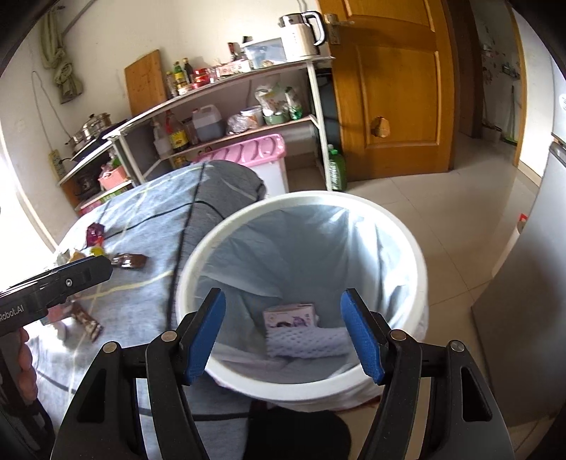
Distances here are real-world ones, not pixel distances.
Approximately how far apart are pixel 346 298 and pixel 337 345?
0.595 ft

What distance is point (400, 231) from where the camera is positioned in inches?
7.78

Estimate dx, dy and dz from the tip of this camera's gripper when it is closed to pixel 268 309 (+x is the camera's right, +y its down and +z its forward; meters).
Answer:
(-0.020, 0.068, 0.179)

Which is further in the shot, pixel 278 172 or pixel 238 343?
pixel 278 172

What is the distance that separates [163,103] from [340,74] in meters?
0.854

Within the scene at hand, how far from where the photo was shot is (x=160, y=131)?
108.5cm

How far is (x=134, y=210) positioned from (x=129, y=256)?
19.9 cm

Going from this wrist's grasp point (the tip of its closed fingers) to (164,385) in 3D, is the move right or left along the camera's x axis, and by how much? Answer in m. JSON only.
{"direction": "left", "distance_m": 0.036}

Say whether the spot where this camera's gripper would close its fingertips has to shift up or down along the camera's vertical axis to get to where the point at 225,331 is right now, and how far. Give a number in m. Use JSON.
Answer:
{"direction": "down", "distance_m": 0.071}

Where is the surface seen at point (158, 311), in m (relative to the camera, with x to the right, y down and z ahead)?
(-0.126, 0.074, 0.187)

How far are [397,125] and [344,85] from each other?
0.372m

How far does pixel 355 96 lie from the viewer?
894 millimetres

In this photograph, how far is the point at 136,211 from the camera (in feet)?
1.278

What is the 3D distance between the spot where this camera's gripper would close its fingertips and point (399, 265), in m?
0.136

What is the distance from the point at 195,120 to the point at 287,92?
0.551 m

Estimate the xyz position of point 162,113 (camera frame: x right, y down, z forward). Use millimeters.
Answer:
(-740, -773, 1039)

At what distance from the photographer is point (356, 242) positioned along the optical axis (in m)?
0.265

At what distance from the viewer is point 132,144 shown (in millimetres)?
936

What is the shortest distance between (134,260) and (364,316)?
0.289m

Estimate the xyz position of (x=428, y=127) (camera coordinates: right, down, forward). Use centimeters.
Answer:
(87.4, -65.4, 95.0)

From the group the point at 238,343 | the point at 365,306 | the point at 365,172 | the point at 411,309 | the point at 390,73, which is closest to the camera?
the point at 365,306

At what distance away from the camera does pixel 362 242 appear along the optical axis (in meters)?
0.257

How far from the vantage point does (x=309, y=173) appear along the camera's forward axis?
1.380 meters

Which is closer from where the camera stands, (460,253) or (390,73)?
(460,253)

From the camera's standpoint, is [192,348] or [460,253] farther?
[460,253]

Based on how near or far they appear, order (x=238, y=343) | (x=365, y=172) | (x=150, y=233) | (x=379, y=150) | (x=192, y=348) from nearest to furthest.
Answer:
(x=192, y=348) → (x=238, y=343) → (x=150, y=233) → (x=379, y=150) → (x=365, y=172)

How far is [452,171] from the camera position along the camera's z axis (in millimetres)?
1137
